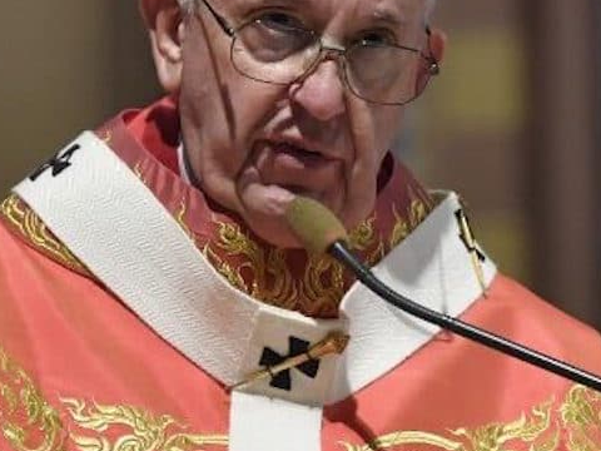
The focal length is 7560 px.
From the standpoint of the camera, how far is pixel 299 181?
267 inches

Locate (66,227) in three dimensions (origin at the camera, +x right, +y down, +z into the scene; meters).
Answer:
(-0.22, 0.00, 6.99)

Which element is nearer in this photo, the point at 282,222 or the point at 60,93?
the point at 282,222

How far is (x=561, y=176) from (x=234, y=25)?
28.4 feet

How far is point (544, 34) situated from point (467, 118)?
268 millimetres

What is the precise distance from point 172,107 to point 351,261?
991 millimetres

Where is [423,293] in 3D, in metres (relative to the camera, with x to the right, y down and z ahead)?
(0.12, 0.07, 7.23)

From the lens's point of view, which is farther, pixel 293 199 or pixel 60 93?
pixel 60 93

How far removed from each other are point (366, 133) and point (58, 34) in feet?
27.9

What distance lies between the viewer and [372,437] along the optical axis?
6.94m

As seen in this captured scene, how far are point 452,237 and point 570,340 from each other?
154mm

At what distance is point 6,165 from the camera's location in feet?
49.1

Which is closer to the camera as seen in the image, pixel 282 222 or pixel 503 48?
pixel 282 222

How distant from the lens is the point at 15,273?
6878mm

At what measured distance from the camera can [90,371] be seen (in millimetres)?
6760

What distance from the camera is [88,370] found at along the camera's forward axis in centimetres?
676

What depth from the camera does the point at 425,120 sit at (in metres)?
15.6

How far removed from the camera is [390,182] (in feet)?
23.9

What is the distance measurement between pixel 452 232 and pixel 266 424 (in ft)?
1.99

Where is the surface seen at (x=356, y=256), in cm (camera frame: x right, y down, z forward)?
(5, 3, 677)

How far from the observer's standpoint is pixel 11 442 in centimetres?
649
